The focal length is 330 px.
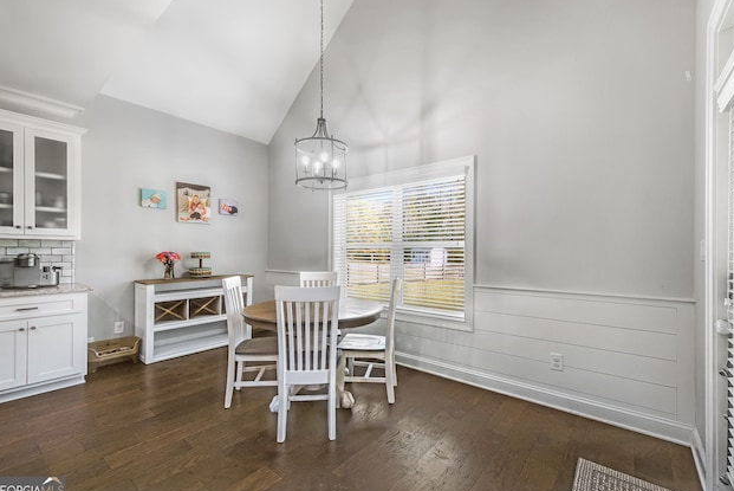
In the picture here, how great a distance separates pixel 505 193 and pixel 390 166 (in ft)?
4.36

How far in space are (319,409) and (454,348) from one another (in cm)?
141

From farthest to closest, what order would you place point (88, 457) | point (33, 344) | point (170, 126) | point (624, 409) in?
point (170, 126) → point (33, 344) → point (624, 409) → point (88, 457)

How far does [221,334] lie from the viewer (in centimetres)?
445

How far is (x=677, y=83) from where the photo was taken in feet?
7.14

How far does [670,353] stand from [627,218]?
95 centimetres

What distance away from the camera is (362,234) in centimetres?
408

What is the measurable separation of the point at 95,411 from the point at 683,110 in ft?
15.6

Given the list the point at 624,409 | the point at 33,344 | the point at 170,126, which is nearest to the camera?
the point at 624,409

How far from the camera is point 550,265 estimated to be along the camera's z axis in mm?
2663

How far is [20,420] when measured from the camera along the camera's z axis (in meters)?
2.37

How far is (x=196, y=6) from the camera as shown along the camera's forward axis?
3472mm

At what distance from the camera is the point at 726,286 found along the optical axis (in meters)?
1.58

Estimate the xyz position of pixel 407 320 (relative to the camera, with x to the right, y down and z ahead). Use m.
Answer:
(0.44, 0.81, 3.52)

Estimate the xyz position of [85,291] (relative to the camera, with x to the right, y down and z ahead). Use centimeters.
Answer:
(-262, 43, 306)

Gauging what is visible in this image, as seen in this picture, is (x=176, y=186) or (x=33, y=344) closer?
(x=33, y=344)

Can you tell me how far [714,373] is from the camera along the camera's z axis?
1622 mm

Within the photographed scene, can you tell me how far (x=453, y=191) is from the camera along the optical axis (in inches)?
129

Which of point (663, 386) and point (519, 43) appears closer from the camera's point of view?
point (663, 386)

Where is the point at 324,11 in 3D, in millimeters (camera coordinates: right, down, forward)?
(-504, -2784, 3910)

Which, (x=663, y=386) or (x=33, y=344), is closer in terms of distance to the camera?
(x=663, y=386)

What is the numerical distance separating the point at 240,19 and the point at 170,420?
4084 millimetres

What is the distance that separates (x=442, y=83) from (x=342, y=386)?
2989 millimetres
